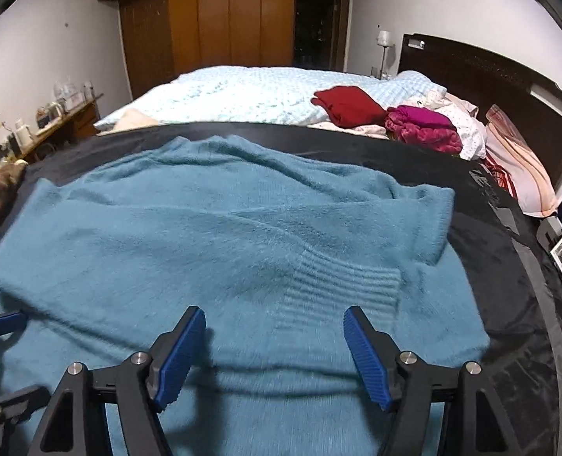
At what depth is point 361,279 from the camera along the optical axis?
0.130m

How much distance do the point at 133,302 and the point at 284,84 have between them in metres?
1.361

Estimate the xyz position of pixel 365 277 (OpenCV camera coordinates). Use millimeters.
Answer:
(49, 28, 130)

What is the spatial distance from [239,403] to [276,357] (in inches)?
1.26

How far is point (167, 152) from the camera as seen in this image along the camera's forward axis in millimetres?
252

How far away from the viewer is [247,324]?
11.4 centimetres

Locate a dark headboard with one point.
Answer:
(486, 69)

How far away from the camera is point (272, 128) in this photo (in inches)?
13.05

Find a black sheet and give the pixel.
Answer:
(505, 253)

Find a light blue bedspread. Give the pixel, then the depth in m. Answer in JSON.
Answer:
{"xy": [255, 93], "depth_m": 1.033}

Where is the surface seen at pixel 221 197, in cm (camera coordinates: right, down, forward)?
(-5.3, -2.8, 21.1)

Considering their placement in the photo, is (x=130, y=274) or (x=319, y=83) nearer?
(x=130, y=274)

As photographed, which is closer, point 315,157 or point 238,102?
point 315,157

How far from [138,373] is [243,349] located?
0.185 ft

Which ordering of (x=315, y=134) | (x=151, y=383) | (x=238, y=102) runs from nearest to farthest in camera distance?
(x=151, y=383), (x=315, y=134), (x=238, y=102)

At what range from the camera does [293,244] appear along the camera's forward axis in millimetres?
143

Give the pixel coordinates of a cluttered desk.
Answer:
(48, 116)

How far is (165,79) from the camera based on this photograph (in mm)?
2786

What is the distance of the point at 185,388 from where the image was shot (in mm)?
97

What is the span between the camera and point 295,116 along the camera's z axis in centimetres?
81.6

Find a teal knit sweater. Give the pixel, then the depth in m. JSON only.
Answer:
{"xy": [212, 237], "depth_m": 0.144}

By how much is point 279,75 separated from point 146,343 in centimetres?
163.1

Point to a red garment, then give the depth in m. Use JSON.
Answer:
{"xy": [345, 104], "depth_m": 0.840}
